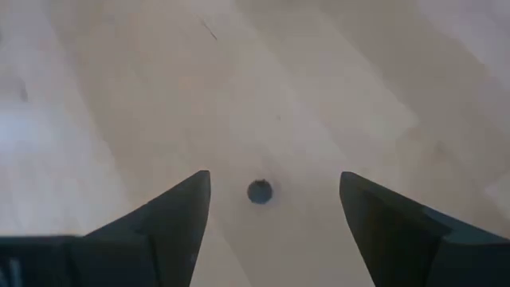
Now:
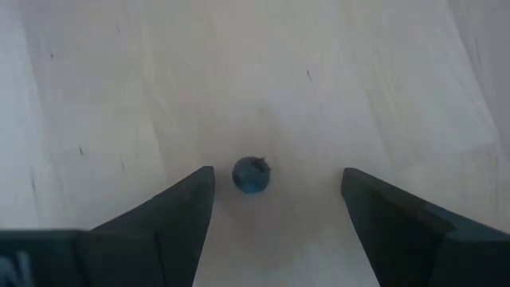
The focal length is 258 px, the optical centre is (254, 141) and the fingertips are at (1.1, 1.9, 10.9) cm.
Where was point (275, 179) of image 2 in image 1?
[277, 190]
